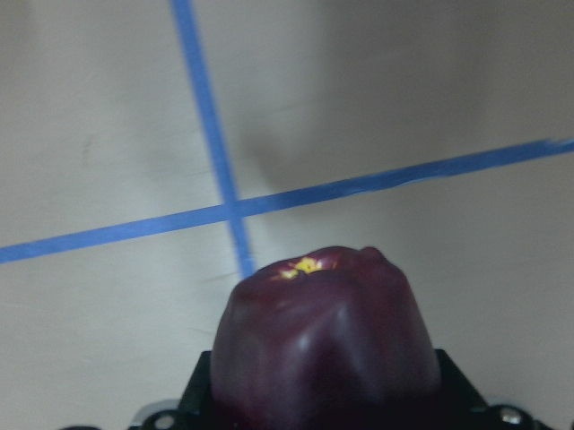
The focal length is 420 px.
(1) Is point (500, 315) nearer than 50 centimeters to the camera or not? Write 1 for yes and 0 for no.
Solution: 1
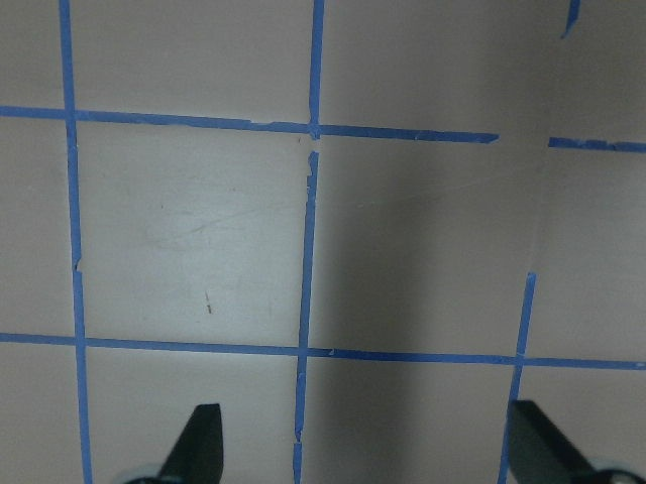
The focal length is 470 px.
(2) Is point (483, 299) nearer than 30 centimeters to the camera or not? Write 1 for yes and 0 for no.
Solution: 0
